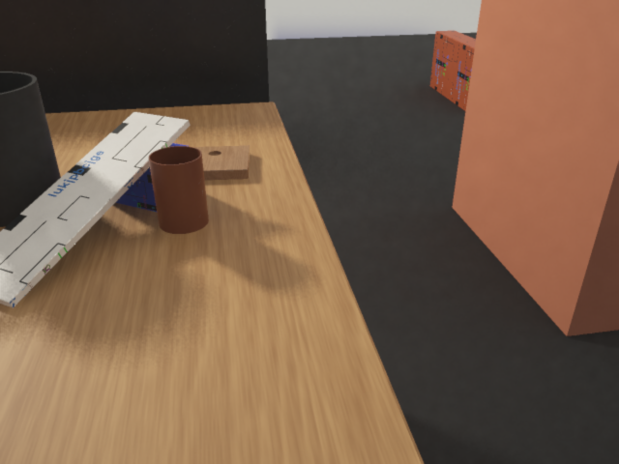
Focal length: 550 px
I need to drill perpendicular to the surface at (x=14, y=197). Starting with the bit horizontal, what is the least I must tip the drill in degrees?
0 deg
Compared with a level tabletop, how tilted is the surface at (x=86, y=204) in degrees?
16 deg
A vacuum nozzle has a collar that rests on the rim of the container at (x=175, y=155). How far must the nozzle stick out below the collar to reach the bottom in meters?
0.057 m
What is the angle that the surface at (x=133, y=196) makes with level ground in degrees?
90 deg
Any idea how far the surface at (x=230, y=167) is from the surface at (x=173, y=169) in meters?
0.124 m
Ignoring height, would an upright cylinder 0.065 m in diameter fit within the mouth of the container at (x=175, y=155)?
No
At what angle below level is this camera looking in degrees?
29 deg
